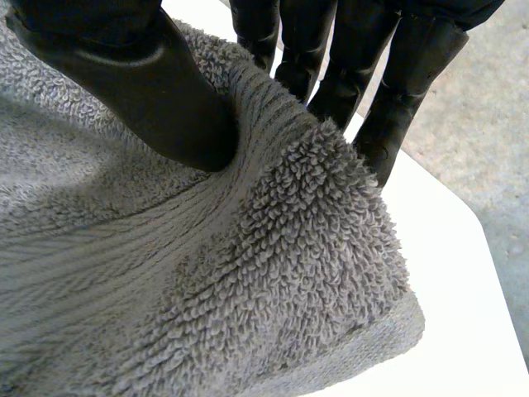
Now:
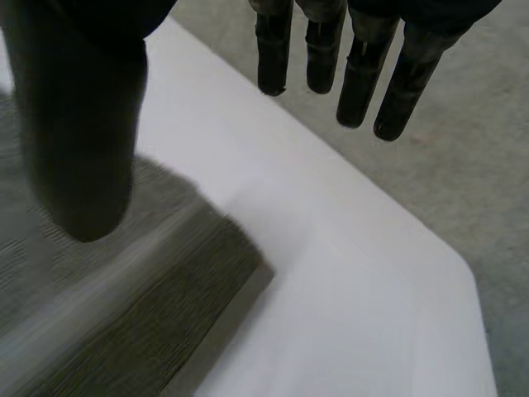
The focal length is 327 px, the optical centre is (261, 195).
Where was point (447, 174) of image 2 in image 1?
[456, 121]
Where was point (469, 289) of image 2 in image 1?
[477, 235]
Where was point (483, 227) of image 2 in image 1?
[491, 175]
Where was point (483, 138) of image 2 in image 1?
[496, 80]
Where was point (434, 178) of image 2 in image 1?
[443, 125]
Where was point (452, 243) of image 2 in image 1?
[459, 193]
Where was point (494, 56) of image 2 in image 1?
out of view
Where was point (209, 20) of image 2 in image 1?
out of view
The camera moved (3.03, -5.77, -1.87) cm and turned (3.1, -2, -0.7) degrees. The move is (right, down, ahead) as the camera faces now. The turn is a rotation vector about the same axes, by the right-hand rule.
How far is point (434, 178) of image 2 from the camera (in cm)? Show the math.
Match in image 1: (443, 125)
Lens distortion: small
Without the rotation = (443, 125) rotated by (-3.1, 2, 0.7) degrees = (457, 144)
Parallax in y = 144 − 178 = -34 px
Pixels from centre = 144 − 195 = -51 px
Depth = (focal length × move down − pixels from centre × move ahead) / parallax = (327 × (-5.77) − (-51) × (-1.87)) / (-34) = (-1886.79 − 95.37) / (-34) = -1982.16 / (-34) = 58.3 cm
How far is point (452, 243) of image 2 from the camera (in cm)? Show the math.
Match in image 1: (459, 193)
Lens distortion: small
Without the rotation = (459, 193) rotated by (-3.1, 2, 0.7) degrees = (475, 213)
Parallax in y = 213 − 243 = -30 px
Pixels from centre = 213 − 195 = 18 px
Depth = (focal length × move down − pixels from centre × move ahead) / parallax = (327 × (-5.77) − 18 × (-1.87)) / (-30) = (-1886.79 − (-33.66)) / (-30) = -1853.13 / (-30) = 61.8 cm
